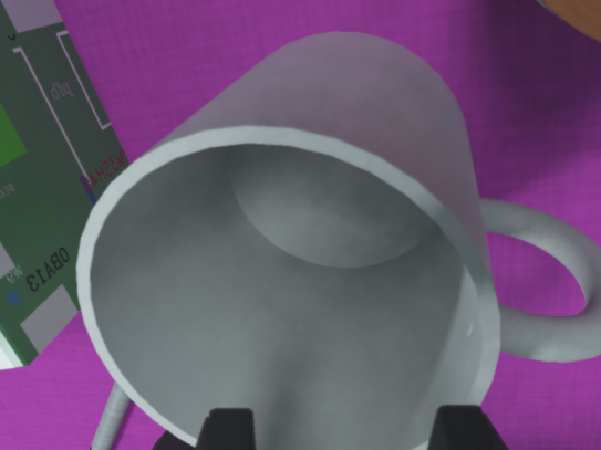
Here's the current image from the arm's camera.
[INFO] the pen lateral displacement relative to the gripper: Left 10.0 centimeters
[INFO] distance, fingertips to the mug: 12.3 centimeters
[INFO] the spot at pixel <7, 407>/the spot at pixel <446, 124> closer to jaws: The spot at pixel <446, 124>
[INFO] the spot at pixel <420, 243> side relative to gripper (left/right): Right
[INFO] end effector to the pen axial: 11.5 centimeters
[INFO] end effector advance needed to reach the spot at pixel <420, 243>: 10.4 centimeters
